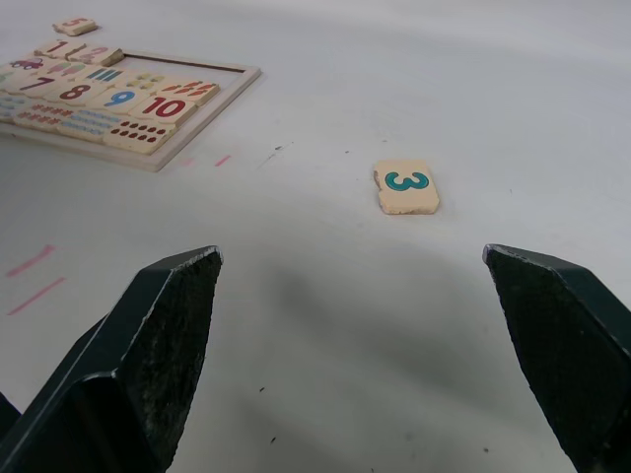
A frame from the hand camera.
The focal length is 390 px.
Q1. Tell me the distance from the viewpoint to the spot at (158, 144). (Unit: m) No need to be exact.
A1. 0.22m or so.

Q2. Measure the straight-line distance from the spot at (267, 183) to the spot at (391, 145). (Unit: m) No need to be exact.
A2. It comes to 0.07m.

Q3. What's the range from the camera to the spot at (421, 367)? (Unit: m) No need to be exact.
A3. 0.12m or so.

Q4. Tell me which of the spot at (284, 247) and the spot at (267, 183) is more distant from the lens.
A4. My answer is the spot at (267, 183).

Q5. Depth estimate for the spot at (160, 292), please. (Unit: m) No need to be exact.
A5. Close to 0.07m.

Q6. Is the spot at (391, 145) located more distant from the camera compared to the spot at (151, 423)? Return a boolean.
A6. True

